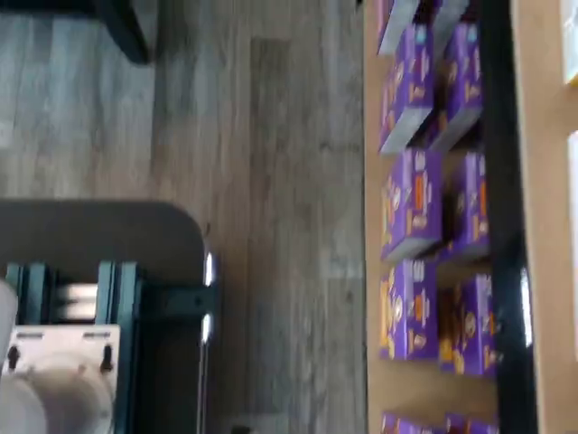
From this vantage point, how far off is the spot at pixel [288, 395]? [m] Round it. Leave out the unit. 1.00
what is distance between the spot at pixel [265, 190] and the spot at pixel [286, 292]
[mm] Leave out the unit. 207
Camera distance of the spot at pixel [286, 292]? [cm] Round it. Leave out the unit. 104
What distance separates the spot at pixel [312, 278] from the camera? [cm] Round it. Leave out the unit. 105
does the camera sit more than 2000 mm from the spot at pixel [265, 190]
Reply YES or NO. NO
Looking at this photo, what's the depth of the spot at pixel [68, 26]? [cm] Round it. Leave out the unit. 115
